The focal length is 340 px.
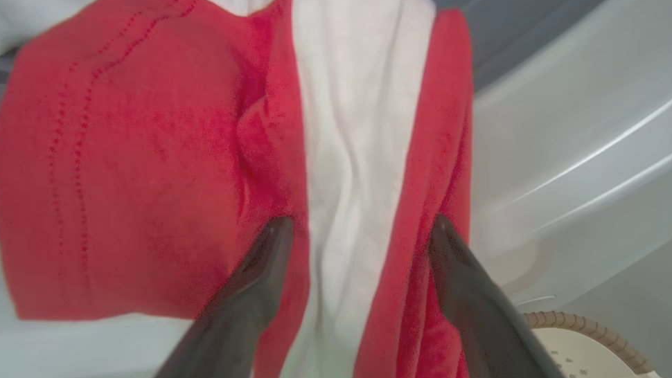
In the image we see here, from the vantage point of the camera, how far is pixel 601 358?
0.673 ft

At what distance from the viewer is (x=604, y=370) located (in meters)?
0.21

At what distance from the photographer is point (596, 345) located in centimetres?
20.4

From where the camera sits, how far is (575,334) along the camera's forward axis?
0.21 m
